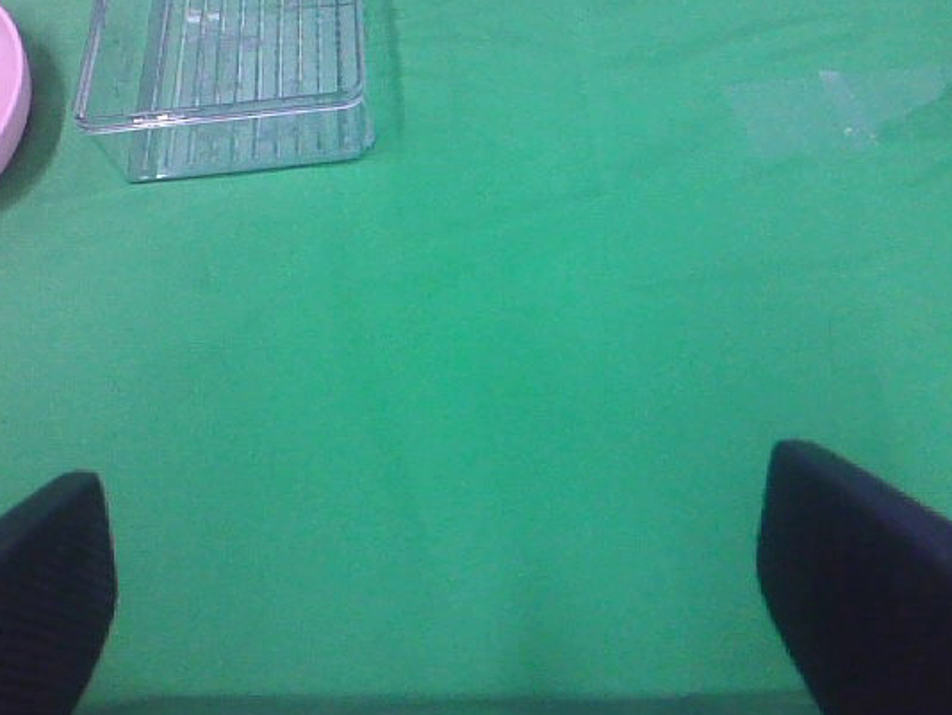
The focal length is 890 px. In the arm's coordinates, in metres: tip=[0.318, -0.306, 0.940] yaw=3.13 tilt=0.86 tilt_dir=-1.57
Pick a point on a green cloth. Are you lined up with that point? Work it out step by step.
Green cloth: pixel (428, 410)
Going straight down, the gripper lands at: (411, 673)
Offset right in the image ≈ 0.007 m
Offset up in the image ≈ 0.097 m
Image right, in the arm's axes = (cos(yaw), sin(yaw)) = (cos(3.13), sin(3.13)) = (-1.000, 0.012)
Image up, in the arm's axes = (-sin(yaw), cos(yaw)) = (-0.012, -1.000)
Move = offset right · image right + offset up · image up = 0.007 · (-1.000, 0.012) + 0.097 · (-0.012, -1.000) = (-0.008, -0.097) m
Goal = tip + move = (0.318, -0.306) + (-0.008, -0.097) = (0.310, -0.403) m
Length of the move = √((-0.008)² + (-0.097)²) = 0.097 m
Lined up (within 0.02 m)? 0.097 ≥ 0.02, so no
